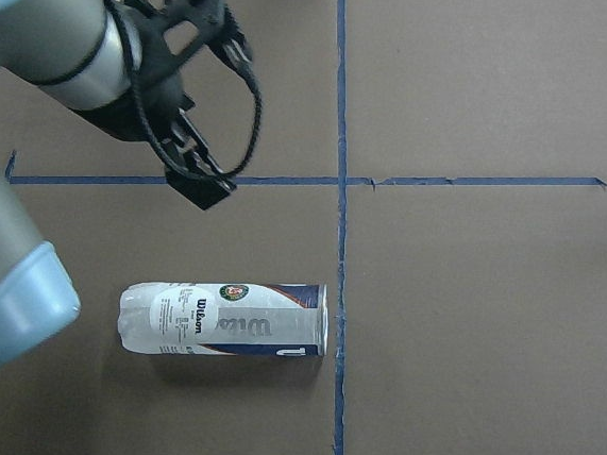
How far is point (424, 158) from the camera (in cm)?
90.5
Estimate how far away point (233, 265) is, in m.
0.859
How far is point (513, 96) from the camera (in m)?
0.939
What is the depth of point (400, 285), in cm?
85.2
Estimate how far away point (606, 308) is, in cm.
84.4
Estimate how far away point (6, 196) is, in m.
0.443
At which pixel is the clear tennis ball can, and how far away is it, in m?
(155, 317), 0.762 m
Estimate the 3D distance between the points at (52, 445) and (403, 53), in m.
0.628
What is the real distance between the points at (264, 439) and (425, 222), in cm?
31.2
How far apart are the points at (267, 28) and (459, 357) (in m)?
0.499
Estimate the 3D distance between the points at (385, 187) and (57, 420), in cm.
45.1
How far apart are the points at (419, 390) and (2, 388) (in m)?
0.450
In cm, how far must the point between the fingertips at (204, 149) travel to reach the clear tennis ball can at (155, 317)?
19.3
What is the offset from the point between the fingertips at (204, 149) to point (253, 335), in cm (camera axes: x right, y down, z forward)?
2.9, 17.8, 10.9
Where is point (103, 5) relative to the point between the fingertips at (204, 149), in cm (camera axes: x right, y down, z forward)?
-1.9, -5.5, -21.2
